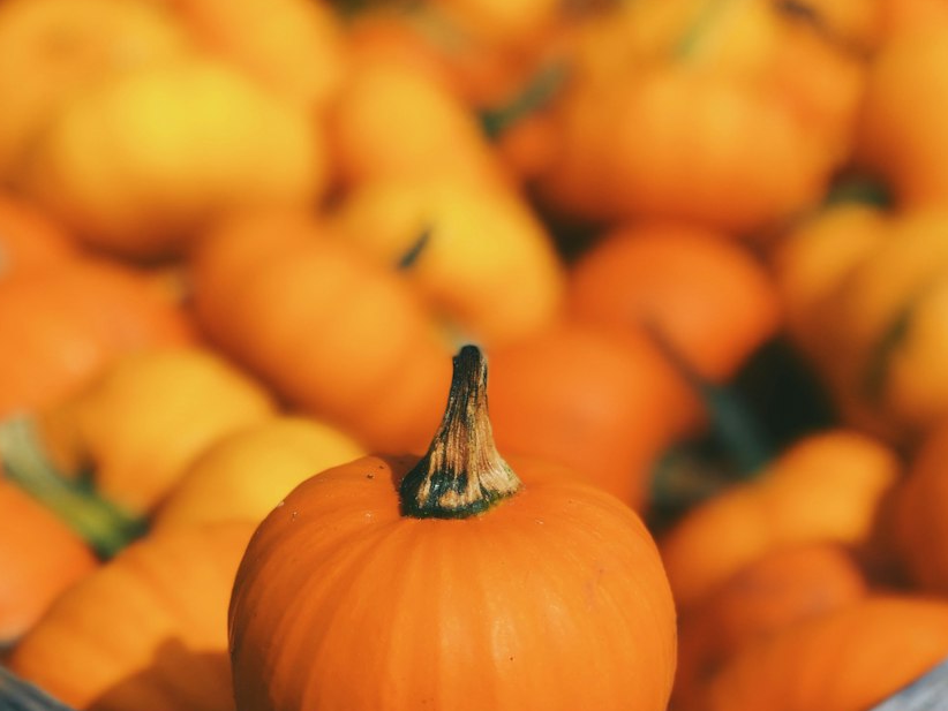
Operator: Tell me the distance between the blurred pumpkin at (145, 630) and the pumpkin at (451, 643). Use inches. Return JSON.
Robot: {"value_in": 5.6}
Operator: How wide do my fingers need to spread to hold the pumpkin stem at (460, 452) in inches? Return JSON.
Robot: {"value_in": 0.8}
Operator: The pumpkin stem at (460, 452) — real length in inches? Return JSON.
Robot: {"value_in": 1.3}
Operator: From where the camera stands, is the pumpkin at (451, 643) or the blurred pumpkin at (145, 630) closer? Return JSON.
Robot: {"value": "pumpkin"}
